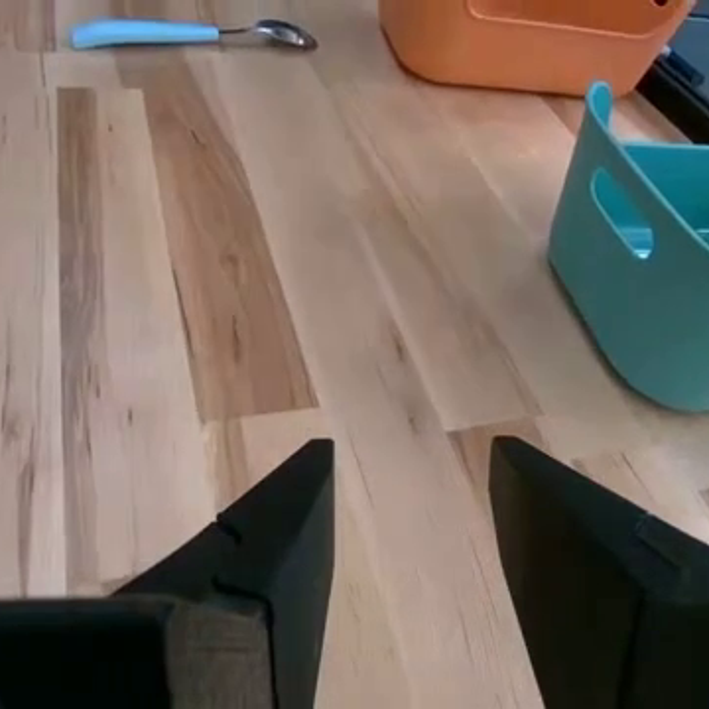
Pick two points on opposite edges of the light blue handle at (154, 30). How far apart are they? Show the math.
True size ≈ 8.7 cm
Edges: (71, 35), (217, 28)
Apparent size = sqrt((217 - 71)^2 + (35 - 28)^2) = 146 px
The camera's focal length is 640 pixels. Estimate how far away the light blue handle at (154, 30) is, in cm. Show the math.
Depth = focal length * true size / apparent size = 640 * 8.7 / 146 = 38.1 cm
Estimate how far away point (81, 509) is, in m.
0.20
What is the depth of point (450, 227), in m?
0.33
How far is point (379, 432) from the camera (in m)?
0.24
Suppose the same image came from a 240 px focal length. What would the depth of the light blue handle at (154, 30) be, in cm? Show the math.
Depth = focal length * true size / apparent size = 240 * 8.7 / 146 = 14.3 cm
